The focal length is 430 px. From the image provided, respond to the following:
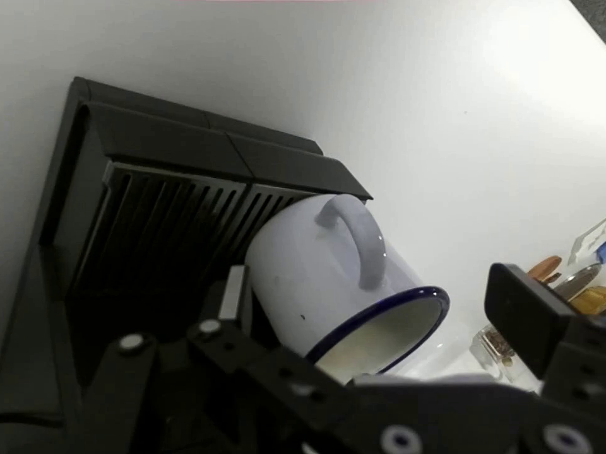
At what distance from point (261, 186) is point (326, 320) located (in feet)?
0.24

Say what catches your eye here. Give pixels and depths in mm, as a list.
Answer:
- small white cylindrical mug (298,278): 212 mm

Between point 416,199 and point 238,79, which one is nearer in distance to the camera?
point 238,79

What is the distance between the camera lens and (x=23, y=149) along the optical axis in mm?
225

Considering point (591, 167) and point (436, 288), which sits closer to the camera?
point (436, 288)

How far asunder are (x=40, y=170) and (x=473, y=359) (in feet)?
3.46

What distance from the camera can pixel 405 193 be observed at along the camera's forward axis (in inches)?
17.19

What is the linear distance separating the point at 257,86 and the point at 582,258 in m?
0.97

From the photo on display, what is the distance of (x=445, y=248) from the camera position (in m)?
0.57

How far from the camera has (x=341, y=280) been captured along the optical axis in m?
0.20

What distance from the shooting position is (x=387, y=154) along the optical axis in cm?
38.0

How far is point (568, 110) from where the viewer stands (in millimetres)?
477

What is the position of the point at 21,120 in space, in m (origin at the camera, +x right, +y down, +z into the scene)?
(-0.145, -0.055, 0.214)

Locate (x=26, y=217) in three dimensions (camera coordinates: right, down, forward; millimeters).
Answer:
(-167, -6, 253)

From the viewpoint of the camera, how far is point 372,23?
0.917 ft

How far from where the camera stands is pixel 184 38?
22.7 centimetres

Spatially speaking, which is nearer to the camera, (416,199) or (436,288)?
(436,288)

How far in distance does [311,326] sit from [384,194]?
9.66 inches
